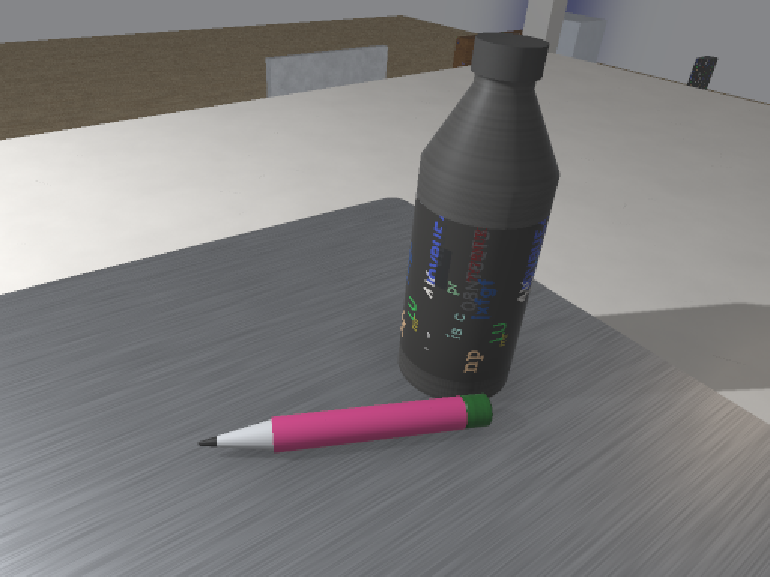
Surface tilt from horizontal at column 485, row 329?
90 deg
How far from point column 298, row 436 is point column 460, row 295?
10 centimetres
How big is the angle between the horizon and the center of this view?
34 deg
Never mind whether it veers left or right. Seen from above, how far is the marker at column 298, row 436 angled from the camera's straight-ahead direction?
74 deg
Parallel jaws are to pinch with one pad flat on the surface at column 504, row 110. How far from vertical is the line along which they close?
61 deg
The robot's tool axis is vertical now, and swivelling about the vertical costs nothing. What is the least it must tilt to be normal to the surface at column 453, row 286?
90 deg
